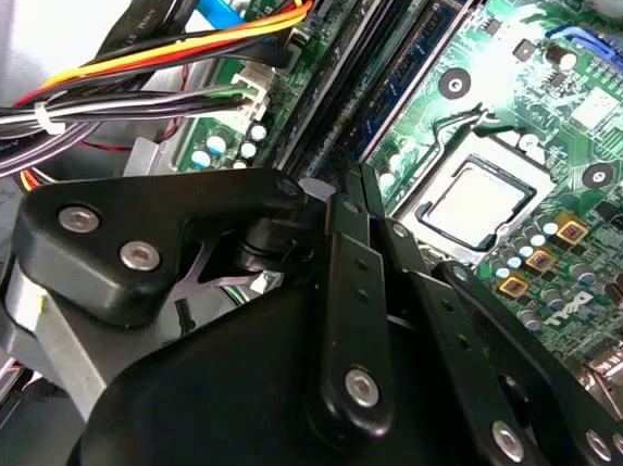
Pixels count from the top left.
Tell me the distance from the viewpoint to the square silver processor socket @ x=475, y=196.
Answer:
0.182m or so.
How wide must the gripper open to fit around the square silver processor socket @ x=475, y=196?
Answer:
I'd estimate 0.055m.
